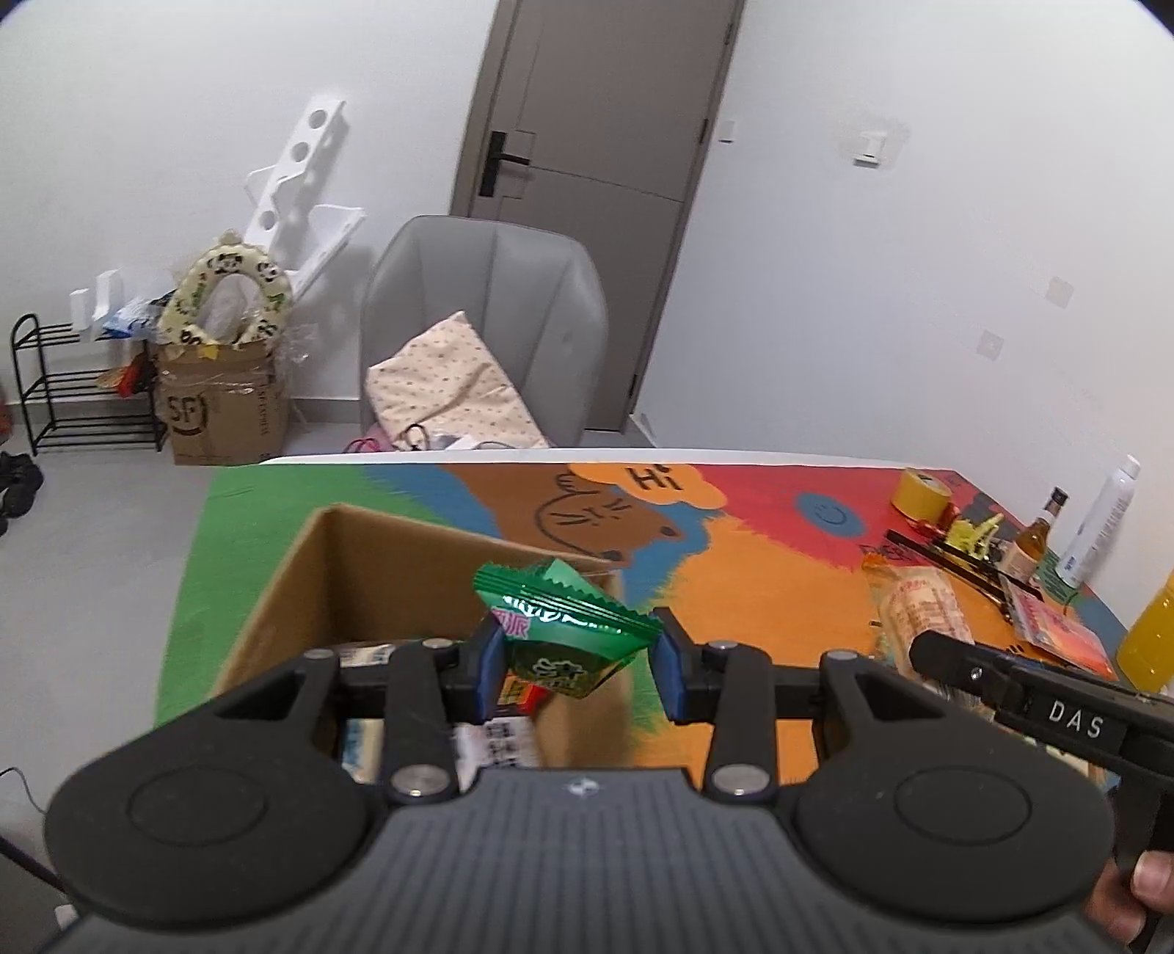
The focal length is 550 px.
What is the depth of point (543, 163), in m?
1.62
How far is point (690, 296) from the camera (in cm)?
189.5
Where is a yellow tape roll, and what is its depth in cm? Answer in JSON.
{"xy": [921, 494], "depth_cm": 63.0}
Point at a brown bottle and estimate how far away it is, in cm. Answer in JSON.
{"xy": [1035, 540], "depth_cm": 53.1}
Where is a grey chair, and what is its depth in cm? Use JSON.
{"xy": [485, 323], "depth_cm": 104.1}
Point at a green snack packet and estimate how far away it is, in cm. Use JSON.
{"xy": [566, 632], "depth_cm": 13.0}
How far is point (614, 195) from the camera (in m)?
1.76
